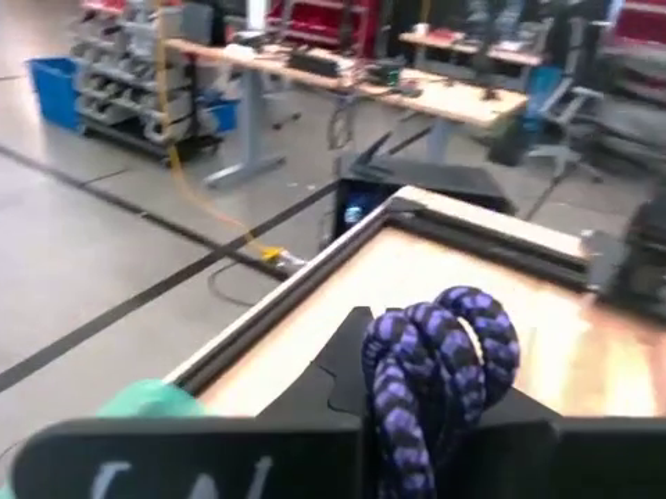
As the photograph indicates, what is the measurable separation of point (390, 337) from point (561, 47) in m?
4.340

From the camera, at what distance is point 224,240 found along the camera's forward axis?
2284 millimetres

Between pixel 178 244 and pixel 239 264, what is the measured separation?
0.335 m

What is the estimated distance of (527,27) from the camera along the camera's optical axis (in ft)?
12.533

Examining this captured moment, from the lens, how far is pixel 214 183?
9.277 feet

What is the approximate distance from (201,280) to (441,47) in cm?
339.2

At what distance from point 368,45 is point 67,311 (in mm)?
3994

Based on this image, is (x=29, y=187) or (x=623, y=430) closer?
(x=623, y=430)

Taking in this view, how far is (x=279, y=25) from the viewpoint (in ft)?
12.374

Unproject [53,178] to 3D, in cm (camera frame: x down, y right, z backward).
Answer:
(-41.7, -163.0, -263.2)

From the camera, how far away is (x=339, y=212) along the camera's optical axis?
144.3 centimetres

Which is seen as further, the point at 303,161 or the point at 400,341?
the point at 303,161

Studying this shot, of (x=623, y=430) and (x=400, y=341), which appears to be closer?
(x=623, y=430)

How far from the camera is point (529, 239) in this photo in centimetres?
72.3

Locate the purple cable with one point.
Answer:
(439, 363)

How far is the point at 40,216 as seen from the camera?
2.251m

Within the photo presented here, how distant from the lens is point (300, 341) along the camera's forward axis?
1.586 ft

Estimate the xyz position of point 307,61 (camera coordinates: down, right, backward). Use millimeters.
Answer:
(-901, -122, -2158)
